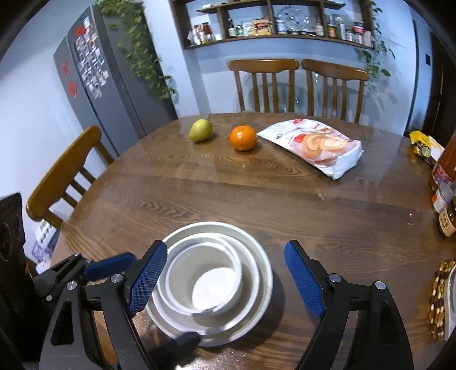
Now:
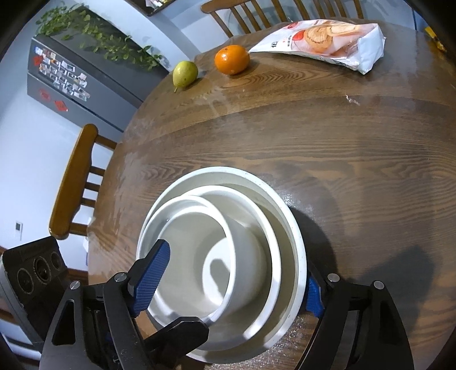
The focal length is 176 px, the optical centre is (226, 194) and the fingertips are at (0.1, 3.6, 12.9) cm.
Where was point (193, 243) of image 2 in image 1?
[195, 266]
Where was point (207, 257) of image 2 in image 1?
[200, 278]
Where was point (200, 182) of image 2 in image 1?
[212, 231]
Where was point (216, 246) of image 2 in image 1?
[208, 274]
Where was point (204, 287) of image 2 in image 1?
[192, 299]
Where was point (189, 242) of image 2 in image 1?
[192, 267]
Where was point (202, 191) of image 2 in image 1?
[216, 237]
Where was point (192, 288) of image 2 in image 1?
[184, 297]
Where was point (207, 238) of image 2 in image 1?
[204, 266]
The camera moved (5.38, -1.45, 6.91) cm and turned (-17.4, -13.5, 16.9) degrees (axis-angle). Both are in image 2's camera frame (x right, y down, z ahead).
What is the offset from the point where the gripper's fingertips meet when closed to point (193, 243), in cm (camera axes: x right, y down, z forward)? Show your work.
In image 1: (195, 266)
Lens distortion: small
With the camera's turn undone = (195, 266) rotated by (17.4, 13.5, -16.9) degrees = (250, 209)
Parallax in x = 250 − 193 = 57 px
Pixels from centre = 250 − 226 = 24 px
Depth = (focal length × move right − pixels from centre × move ahead) ÷ parallax = (176 × 5.38 − 24 × 6.91) ÷ 57 = (946.88 − 165.84) ÷ 57 = 781.04 ÷ 57 = 13.7 cm
Right of the camera ≈ -2.7 cm
Down from the camera ≈ 4.0 cm
From the fingertips = (right, down, depth) − fingertips = (-2.7, 4.0, 13.7) − (0.1, 3.6, 12.9) = (-2.8, 0.4, 0.8) cm
Between the fingers? maybe
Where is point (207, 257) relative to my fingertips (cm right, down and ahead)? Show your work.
In image 1: (200, 278)
Lens distortion: small
With the camera's turn undone = (200, 278) rotated by (17.4, 13.5, -16.9) degrees = (258, 218)
Parallax in x = 258 − 207 = 51 px
Pixels from centre = 258 − 226 = 32 px
Depth = (focal length × move right − pixels from centre × move ahead) ÷ parallax = (176 × 5.38 − 32 × 6.91) ÷ 51 = (946.88 − 221.12) ÷ 51 = 725.76 ÷ 51 = 14.2 cm
Right of the camera ≈ -1.6 cm
Down from the camera ≈ 5.3 cm
From the fingertips = (right, down, depth) − fingertips = (-1.6, 5.3, 14.2) − (0.1, 3.6, 12.9) = (-1.7, 1.7, 1.3) cm
Between the fingers? no
